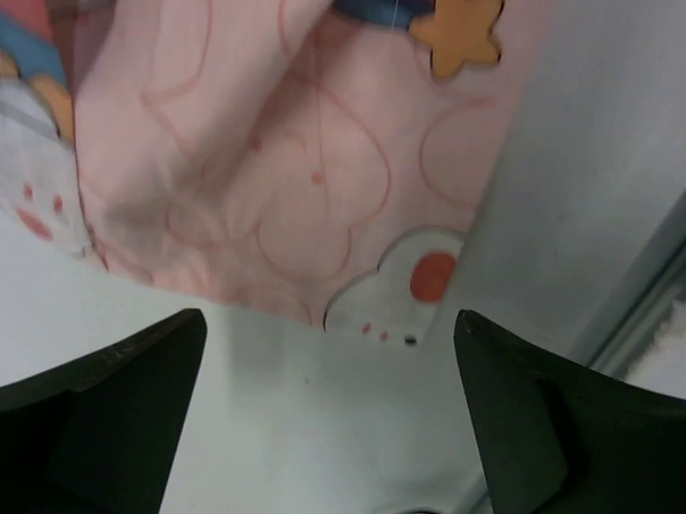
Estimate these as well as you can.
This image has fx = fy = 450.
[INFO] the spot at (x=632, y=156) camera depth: 0.116 m
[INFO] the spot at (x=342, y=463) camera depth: 0.219 m
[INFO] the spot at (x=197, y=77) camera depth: 0.107 m
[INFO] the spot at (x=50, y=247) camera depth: 0.179 m
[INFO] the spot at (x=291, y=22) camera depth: 0.096 m
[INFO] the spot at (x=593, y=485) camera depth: 0.066 m
